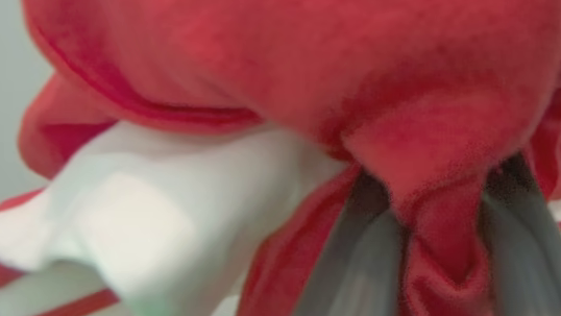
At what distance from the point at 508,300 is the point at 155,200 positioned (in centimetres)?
5.3

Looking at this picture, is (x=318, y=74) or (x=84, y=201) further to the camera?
(x=84, y=201)

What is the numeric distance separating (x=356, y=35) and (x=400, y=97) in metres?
0.010

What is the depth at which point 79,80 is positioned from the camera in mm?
91

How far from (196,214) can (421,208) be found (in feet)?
0.109

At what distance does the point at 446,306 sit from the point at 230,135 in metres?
0.044

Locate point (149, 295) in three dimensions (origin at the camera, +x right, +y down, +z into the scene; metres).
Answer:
(-0.016, 0.018, 0.078)

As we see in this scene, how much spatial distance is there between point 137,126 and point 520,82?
0.064m

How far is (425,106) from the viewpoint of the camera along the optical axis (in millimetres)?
66

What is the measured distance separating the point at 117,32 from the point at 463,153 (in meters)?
0.054

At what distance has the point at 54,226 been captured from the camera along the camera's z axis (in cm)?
9.3

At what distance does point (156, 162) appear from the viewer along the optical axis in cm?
9.0

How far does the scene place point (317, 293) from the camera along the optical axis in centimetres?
7.0

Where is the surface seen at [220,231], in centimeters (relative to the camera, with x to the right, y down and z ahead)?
(-0.8, 1.1, 8.5)

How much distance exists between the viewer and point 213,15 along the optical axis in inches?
2.76

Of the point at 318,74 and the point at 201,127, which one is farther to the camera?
the point at 201,127

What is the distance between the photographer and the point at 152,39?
7.8cm

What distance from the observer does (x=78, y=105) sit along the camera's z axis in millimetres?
102

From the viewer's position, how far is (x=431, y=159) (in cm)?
6.7

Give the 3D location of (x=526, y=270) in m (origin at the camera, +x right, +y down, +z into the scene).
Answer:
(0.033, 0.016, 0.067)
